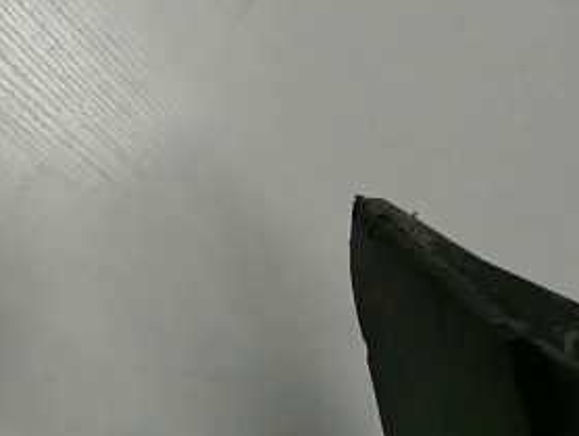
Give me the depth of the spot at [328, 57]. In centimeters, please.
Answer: 37.1 centimeters
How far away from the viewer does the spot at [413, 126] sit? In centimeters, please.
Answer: 40.4 centimeters
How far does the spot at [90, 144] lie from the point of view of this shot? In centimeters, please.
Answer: 31.8 centimeters
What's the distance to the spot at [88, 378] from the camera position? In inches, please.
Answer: 13.2 inches
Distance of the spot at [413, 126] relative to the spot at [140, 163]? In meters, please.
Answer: 0.141 meters
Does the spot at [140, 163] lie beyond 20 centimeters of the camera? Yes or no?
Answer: Yes
